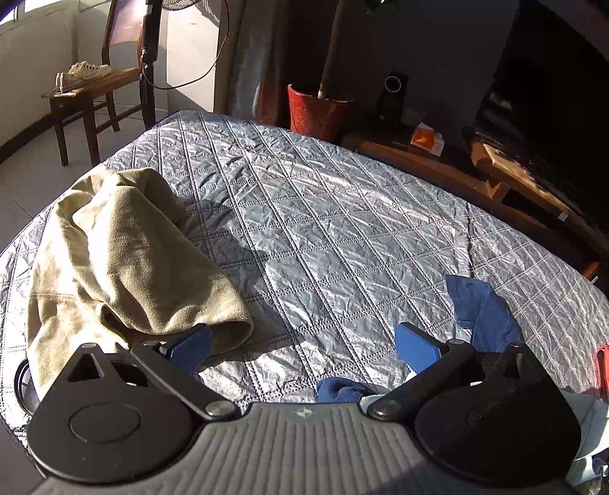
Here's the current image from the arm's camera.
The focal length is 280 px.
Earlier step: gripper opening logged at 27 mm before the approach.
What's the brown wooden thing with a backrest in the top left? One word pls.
Chair
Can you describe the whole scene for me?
A black gripper with blue pads on its fingertips is in front of a shiny silver quilted surface with some clothes lying on it. A beige cloth is bunched up on the left, and blue fabric pieces are on the right and near the gripper. Behind it are a wooden chair with shoes on it, a red plant pot and a low wooden stand with a large dark screen.
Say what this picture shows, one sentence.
A gripper's view of a silver quilted surface with a few clothes scattered on it in a sunlit room.
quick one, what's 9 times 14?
9 times 14 is 126.
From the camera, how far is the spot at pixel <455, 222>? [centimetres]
43.6
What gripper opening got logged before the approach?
The gripper opening was logged at 27 mm.
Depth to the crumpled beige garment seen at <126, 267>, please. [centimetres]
21.7
